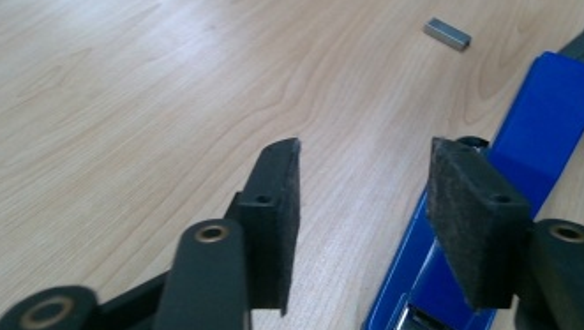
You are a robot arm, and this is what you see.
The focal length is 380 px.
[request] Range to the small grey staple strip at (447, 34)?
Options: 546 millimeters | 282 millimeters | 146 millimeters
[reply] 282 millimeters
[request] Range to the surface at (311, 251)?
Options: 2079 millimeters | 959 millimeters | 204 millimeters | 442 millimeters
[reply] 204 millimeters
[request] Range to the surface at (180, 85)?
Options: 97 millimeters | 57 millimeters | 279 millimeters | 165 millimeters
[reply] 279 millimeters
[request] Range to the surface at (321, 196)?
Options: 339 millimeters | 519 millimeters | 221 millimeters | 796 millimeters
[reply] 221 millimeters
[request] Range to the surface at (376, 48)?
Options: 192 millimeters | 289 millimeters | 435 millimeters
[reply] 289 millimeters
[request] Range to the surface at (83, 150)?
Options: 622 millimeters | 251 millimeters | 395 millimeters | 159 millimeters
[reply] 251 millimeters
